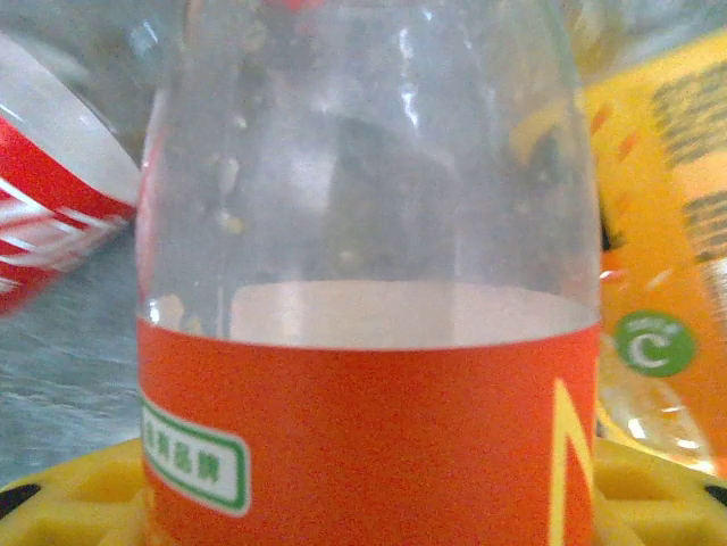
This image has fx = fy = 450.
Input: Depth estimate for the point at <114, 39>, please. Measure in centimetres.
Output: Roughly 14.1 cm.
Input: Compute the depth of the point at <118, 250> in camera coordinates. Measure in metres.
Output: It's roughly 0.143 m from the lens.
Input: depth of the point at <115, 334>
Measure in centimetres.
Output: The camera is 14.3 cm from the point at <115, 334>.
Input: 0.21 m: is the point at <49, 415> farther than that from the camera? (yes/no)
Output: no
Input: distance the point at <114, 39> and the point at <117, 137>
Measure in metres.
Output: roughly 0.031 m
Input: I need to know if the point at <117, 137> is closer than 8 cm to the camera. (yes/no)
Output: no
